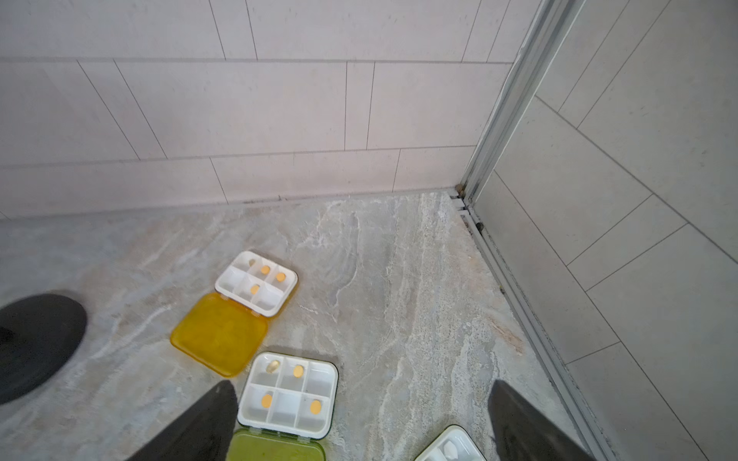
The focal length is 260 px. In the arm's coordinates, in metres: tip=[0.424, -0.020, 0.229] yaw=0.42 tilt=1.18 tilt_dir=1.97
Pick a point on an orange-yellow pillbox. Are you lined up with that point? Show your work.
Orange-yellow pillbox: at (239, 315)
Spot straight below the gripper: (349, 450)
Gap right in the picture ≈ -0.142 m
Gap up in the picture ≈ 0.125 m
Picture right, in the arm's axes = (cos(yaw), sin(yaw)) = (cos(0.42), sin(0.42)) = (0.913, 0.408)
Picture up, in the arm's axes = (-sin(yaw), cos(yaw)) = (-0.408, 0.913)
Move = gap right × picture right + gap up × picture up = -0.142 × (0.913, 0.408) + 0.125 × (-0.408, 0.913) = (-0.181, 0.056) m
New position = tip + move = (0.424, -0.020) + (-0.181, 0.056) = (0.243, 0.036) m
Length of the move = √((-0.181)² + 0.056²) = 0.189 m
Lined up (within 0.02 m)? 0.189 ≥ 0.02, so no
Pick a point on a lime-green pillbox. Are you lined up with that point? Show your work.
Lime-green pillbox: at (287, 395)
Spot straight below the gripper: (349, 450)
Gap right in the picture ≈ -0.068 m
Gap up in the picture ≈ 0.044 m
Picture right, in the arm's axes = (cos(yaw), sin(yaw)) = (cos(0.42), sin(0.42)) = (0.913, 0.408)
Picture up, in the arm's axes = (-sin(yaw), cos(yaw)) = (-0.408, 0.913)
Move = gap right × picture right + gap up × picture up = -0.068 × (0.913, 0.408) + 0.044 × (-0.408, 0.913) = (-0.080, 0.012) m
New position = tip + move = (0.424, -0.020) + (-0.080, 0.012) = (0.344, -0.008) m
Length of the move = √((-0.080)² + 0.012²) = 0.081 m
Lined up (within 0.02 m)? 0.081 ≥ 0.02, so no
